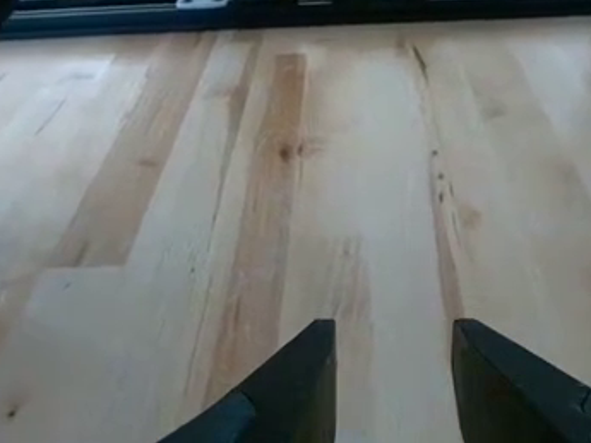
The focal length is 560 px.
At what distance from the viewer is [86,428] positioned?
0.763ft

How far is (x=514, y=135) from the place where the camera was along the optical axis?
14.64 inches

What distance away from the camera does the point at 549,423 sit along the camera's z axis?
62 mm

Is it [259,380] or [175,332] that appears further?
[175,332]

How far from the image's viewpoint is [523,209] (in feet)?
1.022

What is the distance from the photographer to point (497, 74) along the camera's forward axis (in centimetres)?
44.4

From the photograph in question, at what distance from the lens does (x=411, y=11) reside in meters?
0.538

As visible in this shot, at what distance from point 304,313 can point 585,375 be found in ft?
0.424

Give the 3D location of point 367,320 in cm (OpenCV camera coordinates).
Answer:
(3.5, 4.7, 26.0)

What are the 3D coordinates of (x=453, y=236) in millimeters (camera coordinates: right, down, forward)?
(87, 9, 299)

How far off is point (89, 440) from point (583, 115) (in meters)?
0.368

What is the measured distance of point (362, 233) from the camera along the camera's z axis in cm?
30.9

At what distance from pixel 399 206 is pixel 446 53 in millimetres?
219

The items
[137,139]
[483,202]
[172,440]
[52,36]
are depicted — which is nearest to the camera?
[172,440]

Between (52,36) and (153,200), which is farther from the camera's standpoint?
(52,36)

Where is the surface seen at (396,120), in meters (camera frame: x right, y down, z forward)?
(0.074, -0.073, 0.400)

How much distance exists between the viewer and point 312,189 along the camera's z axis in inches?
13.61

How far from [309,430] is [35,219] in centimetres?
32.2

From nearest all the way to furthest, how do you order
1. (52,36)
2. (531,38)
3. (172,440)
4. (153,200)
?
(172,440)
(153,200)
(531,38)
(52,36)

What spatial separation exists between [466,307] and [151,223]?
0.612 feet

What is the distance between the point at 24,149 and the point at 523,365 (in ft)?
1.342

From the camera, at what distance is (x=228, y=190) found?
0.352 meters
